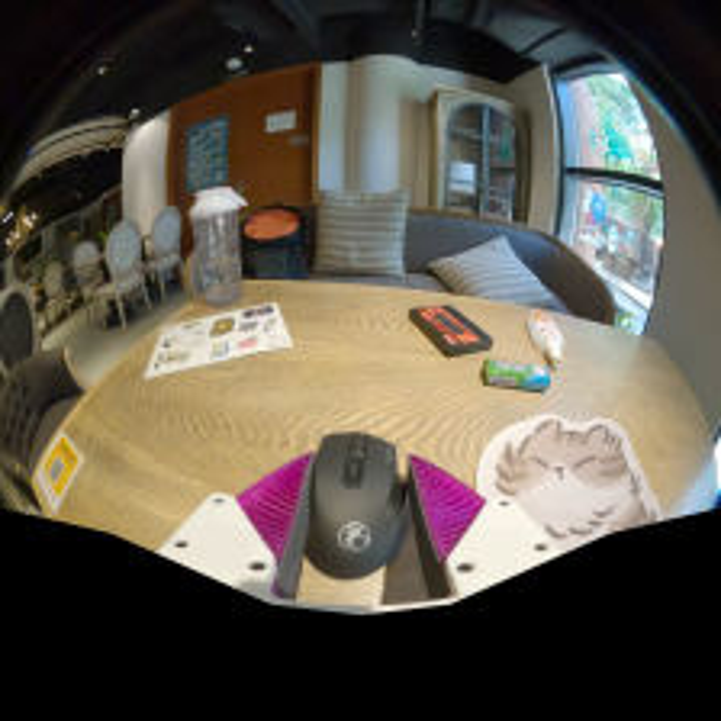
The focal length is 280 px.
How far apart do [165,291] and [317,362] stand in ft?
12.374

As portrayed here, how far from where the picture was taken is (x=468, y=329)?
15.29 inches

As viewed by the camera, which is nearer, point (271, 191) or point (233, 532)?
point (233, 532)

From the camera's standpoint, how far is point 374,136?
6.245 feet

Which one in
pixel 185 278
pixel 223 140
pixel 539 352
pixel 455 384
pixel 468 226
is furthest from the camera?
pixel 223 140

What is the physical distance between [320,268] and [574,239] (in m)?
1.883

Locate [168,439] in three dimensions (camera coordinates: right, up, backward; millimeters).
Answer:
(-195, -81, -228)

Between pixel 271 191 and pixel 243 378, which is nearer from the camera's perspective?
pixel 243 378

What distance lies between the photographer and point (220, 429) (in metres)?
0.247

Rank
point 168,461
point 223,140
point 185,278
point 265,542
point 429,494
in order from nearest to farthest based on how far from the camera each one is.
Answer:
1. point 265,542
2. point 429,494
3. point 168,461
4. point 185,278
5. point 223,140

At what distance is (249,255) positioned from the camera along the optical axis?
3.600 ft

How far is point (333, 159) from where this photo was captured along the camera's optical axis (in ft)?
7.063

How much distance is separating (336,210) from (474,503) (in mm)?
1342

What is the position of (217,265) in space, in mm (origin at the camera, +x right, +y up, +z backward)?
(-255, 167, -434)

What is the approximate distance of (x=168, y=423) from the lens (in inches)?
9.65

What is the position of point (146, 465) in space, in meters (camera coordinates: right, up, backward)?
(-0.208, -0.102, -0.196)

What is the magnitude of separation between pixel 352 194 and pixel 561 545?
1.425 metres

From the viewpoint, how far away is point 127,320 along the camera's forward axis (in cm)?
233.6

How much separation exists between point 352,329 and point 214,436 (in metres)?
0.245

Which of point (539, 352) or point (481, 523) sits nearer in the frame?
point (481, 523)

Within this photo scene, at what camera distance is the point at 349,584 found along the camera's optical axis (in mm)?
139

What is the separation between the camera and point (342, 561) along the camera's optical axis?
0.362ft

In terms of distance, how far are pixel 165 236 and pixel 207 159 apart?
1.000 meters
